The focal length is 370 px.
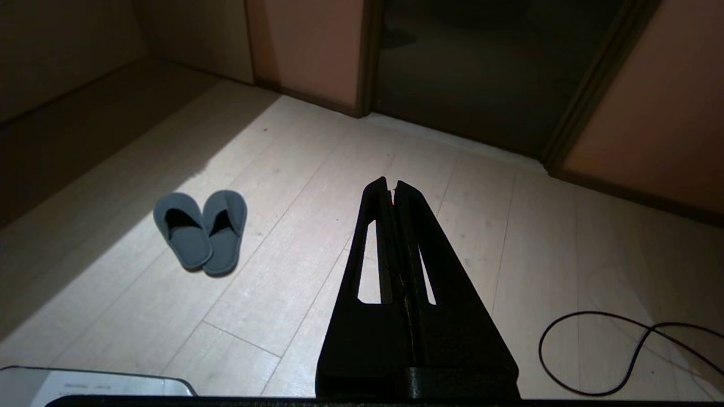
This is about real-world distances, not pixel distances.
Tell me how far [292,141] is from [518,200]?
769 mm

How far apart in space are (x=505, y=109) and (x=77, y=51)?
1516mm

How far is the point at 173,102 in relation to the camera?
4.413 ft

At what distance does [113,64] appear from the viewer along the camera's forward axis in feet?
4.711

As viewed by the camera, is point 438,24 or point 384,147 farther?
point 384,147

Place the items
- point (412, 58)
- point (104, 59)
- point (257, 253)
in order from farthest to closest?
1. point (104, 59)
2. point (412, 58)
3. point (257, 253)

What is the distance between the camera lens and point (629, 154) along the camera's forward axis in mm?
1107

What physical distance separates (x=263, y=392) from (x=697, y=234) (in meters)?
1.316

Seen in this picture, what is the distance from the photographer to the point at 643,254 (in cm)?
104.5

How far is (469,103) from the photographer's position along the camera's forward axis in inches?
49.46

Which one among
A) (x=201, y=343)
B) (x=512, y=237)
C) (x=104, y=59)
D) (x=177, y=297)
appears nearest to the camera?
(x=201, y=343)

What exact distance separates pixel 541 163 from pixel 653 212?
0.371 metres

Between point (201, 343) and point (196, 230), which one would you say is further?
point (196, 230)

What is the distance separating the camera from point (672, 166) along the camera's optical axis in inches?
42.80

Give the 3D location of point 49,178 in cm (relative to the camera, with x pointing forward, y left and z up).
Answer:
(102.8, 89.8, 7.2)

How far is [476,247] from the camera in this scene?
1.010 meters

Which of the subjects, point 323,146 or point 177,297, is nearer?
point 177,297

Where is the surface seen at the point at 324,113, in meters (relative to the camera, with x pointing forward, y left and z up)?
(1.388, 0.155, 0.345)

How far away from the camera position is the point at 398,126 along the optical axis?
137.8 centimetres

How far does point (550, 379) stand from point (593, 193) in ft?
2.279

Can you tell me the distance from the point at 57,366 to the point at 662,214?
1.638m

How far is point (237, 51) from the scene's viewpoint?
138.4cm

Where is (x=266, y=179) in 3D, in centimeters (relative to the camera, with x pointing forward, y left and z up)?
(111.4, 30.1, 7.6)
